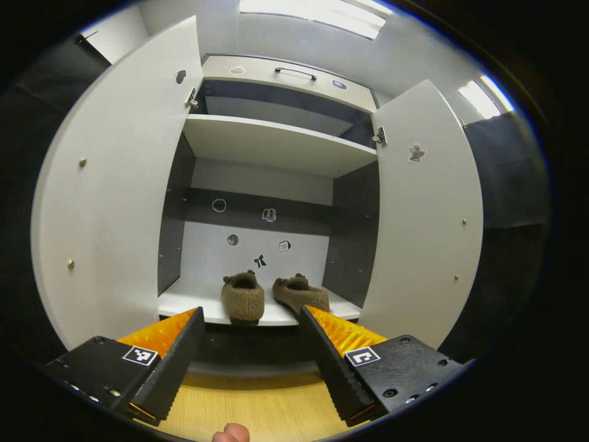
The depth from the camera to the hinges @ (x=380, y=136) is 41.3cm.
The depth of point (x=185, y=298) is 36.6cm.
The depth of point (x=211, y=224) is 54.9cm.
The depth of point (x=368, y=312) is 40.6cm.
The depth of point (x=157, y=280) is 32.1cm.
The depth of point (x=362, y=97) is 43.3cm.
